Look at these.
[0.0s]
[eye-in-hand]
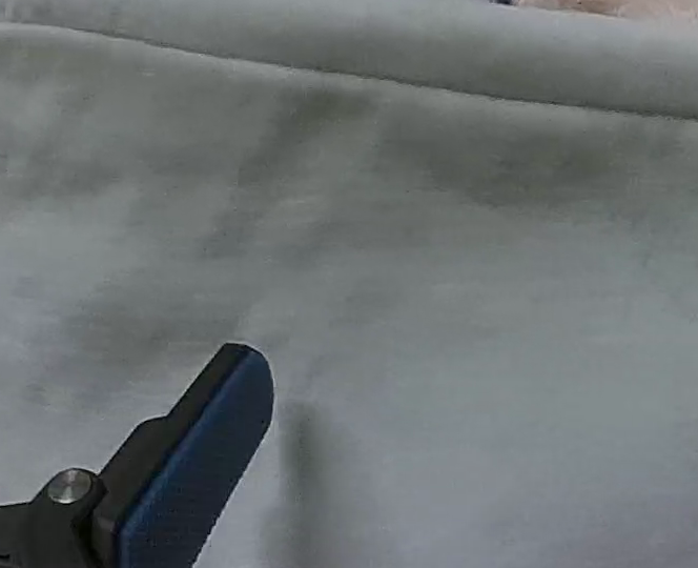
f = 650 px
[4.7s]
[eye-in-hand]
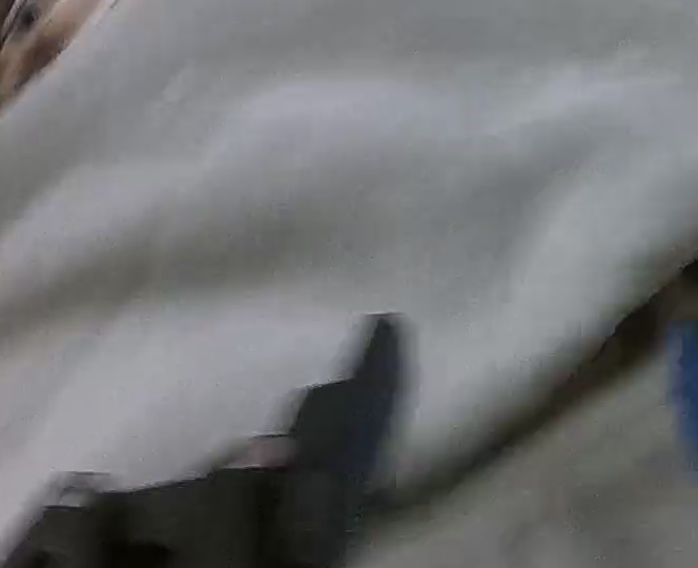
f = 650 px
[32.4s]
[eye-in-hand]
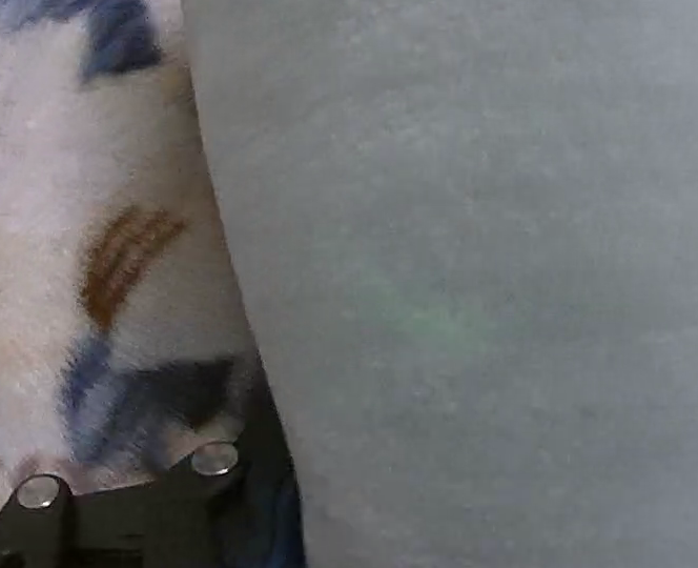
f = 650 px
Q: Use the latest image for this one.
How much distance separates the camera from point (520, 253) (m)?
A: Approx. 0.065 m.
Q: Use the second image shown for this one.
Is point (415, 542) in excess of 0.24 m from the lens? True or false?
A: False.
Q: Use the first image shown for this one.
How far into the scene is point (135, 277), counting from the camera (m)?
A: Approx. 0.132 m.
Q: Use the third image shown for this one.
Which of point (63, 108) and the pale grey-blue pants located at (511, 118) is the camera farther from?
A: Point (63, 108).
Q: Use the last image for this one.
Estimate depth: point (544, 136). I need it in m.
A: Approx. 0.064 m.
